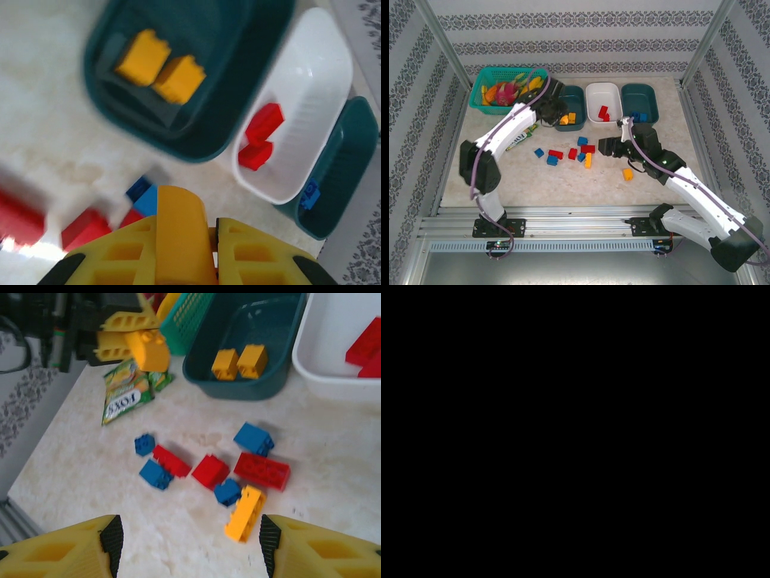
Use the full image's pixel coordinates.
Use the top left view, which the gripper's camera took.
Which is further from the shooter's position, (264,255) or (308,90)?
(308,90)

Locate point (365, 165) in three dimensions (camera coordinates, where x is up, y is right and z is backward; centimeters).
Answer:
(-4.1, 34.6, -44.6)

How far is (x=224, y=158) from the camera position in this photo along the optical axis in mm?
286

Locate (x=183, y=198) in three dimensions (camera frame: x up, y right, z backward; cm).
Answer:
(-1.8, -0.1, -7.9)

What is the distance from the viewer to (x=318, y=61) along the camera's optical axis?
0.365 meters

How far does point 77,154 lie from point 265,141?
0.250 m

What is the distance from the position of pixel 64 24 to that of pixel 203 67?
0.506ft

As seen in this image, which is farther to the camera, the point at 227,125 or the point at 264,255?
the point at 227,125

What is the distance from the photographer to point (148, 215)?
259 mm

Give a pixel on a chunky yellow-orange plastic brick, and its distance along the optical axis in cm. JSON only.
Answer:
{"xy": [181, 238], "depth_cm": 6.5}

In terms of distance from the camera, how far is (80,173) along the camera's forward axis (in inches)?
9.57

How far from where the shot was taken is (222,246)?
0.216 feet

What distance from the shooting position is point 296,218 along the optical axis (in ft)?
1.164

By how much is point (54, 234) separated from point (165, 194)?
223 millimetres

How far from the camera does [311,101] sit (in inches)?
15.26

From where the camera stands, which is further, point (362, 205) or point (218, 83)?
point (362, 205)

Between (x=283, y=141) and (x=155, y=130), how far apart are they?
0.232m

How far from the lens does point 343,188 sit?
45.3cm
